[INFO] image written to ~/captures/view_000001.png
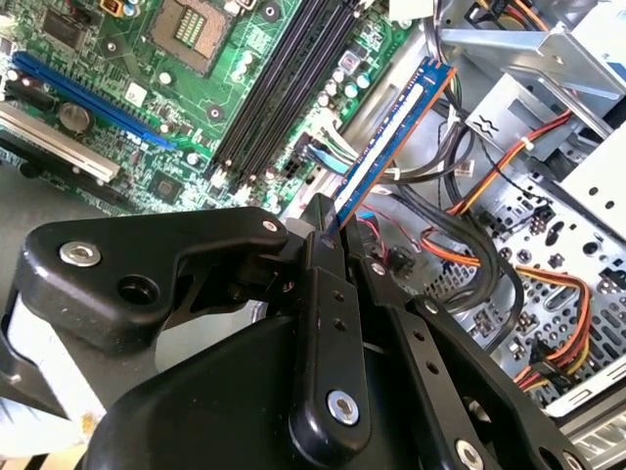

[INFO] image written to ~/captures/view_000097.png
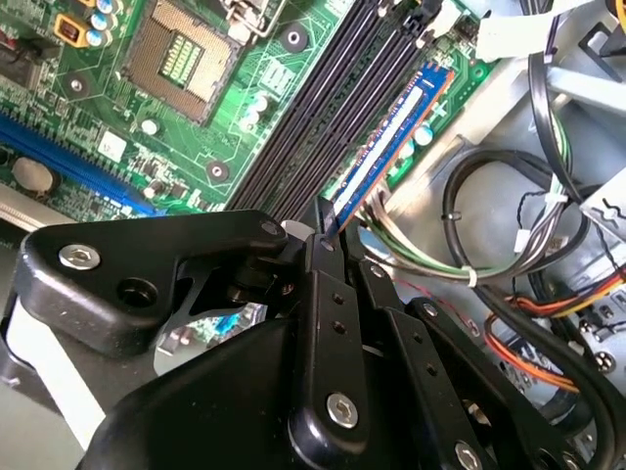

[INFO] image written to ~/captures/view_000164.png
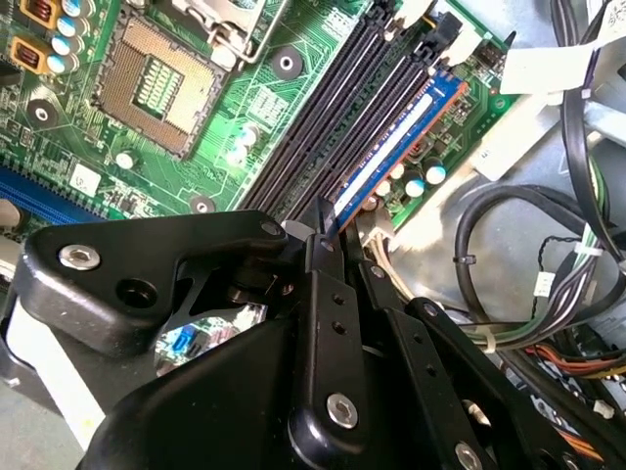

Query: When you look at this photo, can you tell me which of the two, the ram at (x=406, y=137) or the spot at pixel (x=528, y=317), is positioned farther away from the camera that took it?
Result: the spot at pixel (x=528, y=317)
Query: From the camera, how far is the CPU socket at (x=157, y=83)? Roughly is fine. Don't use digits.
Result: fifteen centimetres
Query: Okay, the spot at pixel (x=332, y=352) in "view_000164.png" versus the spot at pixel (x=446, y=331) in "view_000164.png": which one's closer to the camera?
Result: the spot at pixel (x=332, y=352) in "view_000164.png"
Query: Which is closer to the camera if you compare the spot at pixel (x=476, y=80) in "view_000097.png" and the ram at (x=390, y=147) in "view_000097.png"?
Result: the ram at (x=390, y=147) in "view_000097.png"
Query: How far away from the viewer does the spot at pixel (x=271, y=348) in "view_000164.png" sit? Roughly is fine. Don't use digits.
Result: eight centimetres
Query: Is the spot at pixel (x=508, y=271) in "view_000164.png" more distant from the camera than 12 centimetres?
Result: yes
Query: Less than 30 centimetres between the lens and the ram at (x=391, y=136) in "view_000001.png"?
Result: yes
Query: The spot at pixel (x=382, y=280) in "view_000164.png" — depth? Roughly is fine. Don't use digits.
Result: twelve centimetres
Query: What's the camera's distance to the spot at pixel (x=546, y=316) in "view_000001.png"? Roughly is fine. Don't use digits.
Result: twenty-four centimetres
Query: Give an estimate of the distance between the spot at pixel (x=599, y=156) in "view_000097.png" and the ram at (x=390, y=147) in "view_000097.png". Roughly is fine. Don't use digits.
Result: fourteen centimetres
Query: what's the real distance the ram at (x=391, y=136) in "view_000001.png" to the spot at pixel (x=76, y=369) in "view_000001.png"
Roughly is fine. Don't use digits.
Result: eleven centimetres
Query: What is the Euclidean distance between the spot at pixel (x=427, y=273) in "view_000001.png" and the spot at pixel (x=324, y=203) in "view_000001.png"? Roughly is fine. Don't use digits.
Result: twenty-three centimetres
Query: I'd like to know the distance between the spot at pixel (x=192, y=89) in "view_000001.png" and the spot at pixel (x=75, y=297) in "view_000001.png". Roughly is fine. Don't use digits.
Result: twenty-three centimetres
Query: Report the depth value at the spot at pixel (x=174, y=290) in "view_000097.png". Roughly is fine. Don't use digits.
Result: seven centimetres
